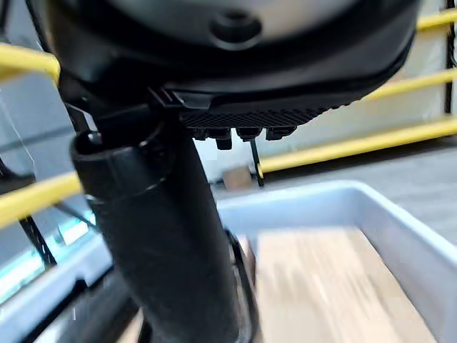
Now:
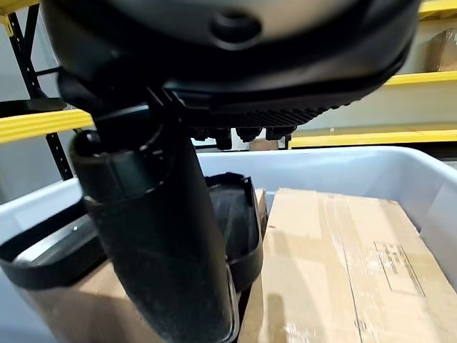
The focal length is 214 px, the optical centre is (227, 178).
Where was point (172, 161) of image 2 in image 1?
on the gripper
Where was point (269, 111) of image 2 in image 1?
on the gripper
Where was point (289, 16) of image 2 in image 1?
on the gripper
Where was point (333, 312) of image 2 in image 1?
out of view
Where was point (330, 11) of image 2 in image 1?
on the gripper
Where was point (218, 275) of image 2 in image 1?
on the gripper
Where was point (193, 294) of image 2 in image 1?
on the gripper
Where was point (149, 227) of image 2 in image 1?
on the gripper
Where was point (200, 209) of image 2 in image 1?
on the gripper
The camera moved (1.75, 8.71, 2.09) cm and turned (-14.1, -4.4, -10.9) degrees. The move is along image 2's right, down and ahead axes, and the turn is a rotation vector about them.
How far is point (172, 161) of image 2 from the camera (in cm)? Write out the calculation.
In image 1: it moves with the camera, so can't triangulate
Estimated depth ≈ 5.7 cm
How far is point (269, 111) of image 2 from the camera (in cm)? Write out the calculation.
In image 1: it moves with the camera, so can't triangulate
Estimated depth ≈ 6.8 cm
